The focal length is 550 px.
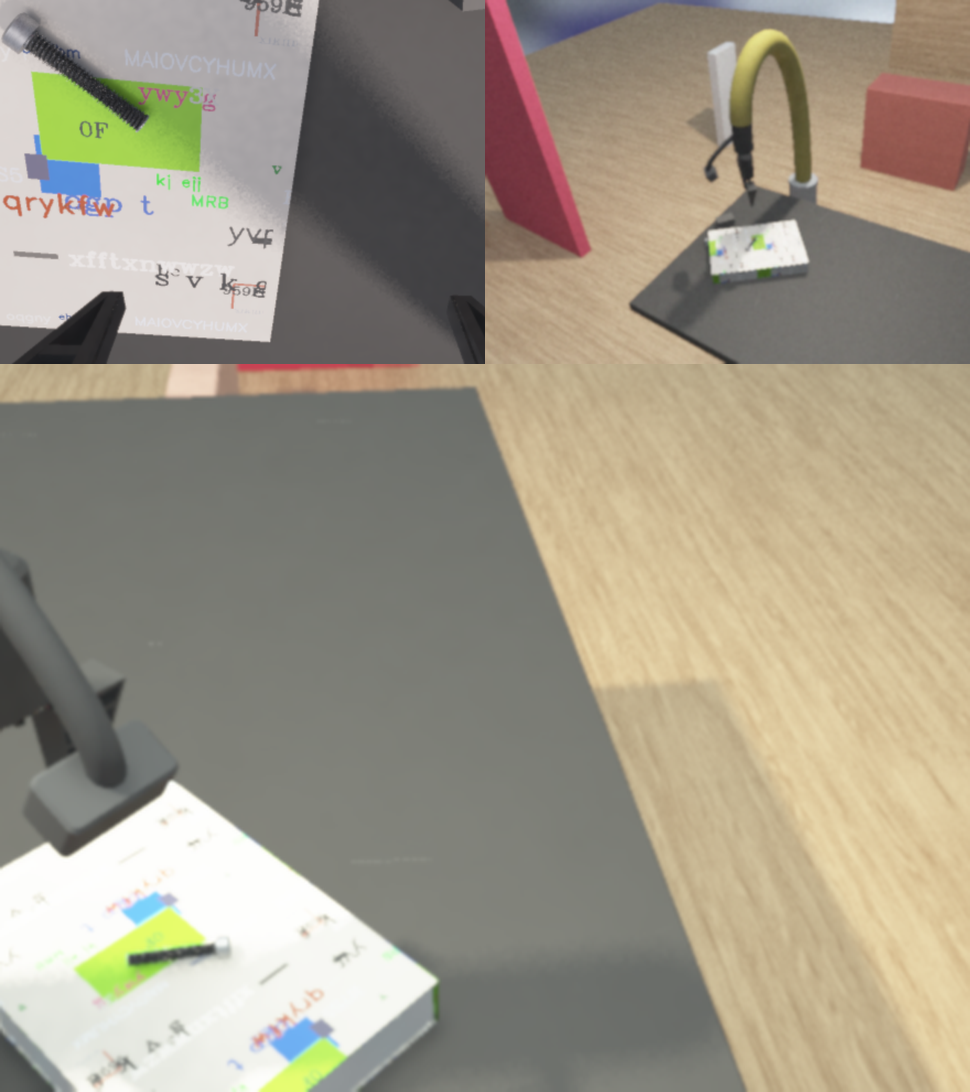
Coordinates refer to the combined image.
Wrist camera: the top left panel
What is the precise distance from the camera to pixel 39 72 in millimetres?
202

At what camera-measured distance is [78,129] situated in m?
0.213

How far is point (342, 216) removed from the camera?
0.882 feet

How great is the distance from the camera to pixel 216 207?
22.8cm

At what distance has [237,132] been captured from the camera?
21.1cm

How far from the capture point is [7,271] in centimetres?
24.9

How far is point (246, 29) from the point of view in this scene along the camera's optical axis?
191mm

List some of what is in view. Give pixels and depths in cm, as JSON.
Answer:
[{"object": "book", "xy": [50, 159], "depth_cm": 21.9}, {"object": "bolt", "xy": [39, 45], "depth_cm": 18.8}]

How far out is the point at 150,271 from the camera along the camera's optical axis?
247mm

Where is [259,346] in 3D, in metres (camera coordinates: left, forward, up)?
(-0.010, 0.316, -0.095)
